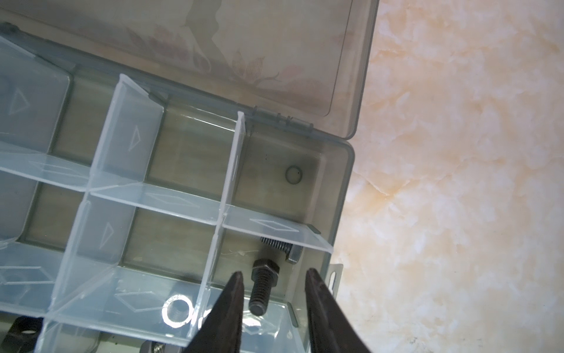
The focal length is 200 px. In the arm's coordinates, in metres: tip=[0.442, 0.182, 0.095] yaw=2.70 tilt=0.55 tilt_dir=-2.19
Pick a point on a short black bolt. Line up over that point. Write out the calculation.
Short black bolt: at (265, 267)
Going straight down, the gripper lands at: (268, 244)
Offset right in the picture ≈ -0.002 m
Offset up in the picture ≈ -0.019 m
Picture right, in the arm's axes = (cos(yaw), sin(yaw)) = (cos(2.70), sin(2.70)) = (-0.904, 0.427)
Picture up, in the arm's axes = (-sin(yaw), cos(yaw)) = (-0.427, -0.904)
Move = offset right × picture right + offset up × picture up = -0.002 × (-0.904, 0.427) + (-0.019) × (-0.427, -0.904) = (0.010, 0.016) m
Goal = tip + move = (0.442, 0.182) + (0.010, 0.016) = (0.452, 0.198) m
Length of the move = √(0.010² + 0.016²) = 0.019 m
Lined up before moving (within 0.02 m)? 0.019 < 0.02, so yes
